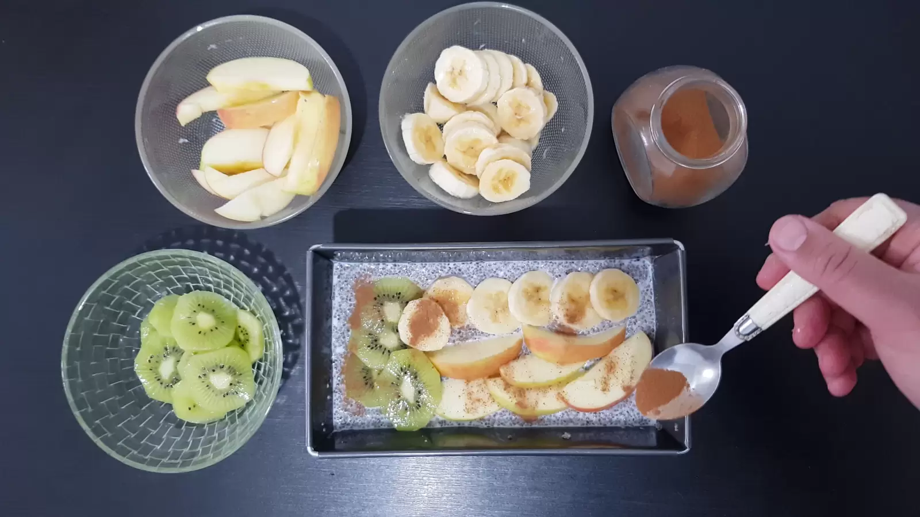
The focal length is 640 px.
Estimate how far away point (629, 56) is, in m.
0.443
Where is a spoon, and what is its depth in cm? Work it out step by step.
Position in the image: (766, 312)
Edge pixels: (646, 415), (894, 203)
Size in pixels = √((894 - 646)² + (415 - 203)²) = 326 px
Real size ≈ 18.4 cm
Distance from the camera = focal length × real size / size in pixels = 640 × 18.4 / 326 = 36.1 cm
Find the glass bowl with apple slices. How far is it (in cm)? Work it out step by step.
Position in the image: (243, 122)
Edge pixels: (140, 153), (346, 90)
Size in pixels = √((346 - 140)² + (153 - 90)²) = 215 px
Real size ≈ 14.2 cm
Distance from the camera = focal length × real size / size in pixels = 640 × 14.2 / 215 = 42.3 cm
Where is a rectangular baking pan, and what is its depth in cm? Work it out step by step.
Position in the image: (470, 435)
Edge pixels: (307, 366), (685, 341)
Size in pixels = √((685 - 307)² + (366 - 341)²) = 379 px
Real size ≈ 24.8 cm
Distance from the camera = focal length × real size / size in pixels = 640 × 24.8 / 379 = 41.9 cm
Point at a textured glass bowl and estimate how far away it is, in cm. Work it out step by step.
Position in the image: (119, 345)
Edge pixels: (156, 251), (156, 470)
Size in pixels = 470 - 251 = 219 px
Real size ≈ 14.2 cm
Distance from the camera = focal length × real size / size in pixels = 640 × 14.2 / 219 = 41.5 cm
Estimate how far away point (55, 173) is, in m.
0.443
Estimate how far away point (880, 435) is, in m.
0.435
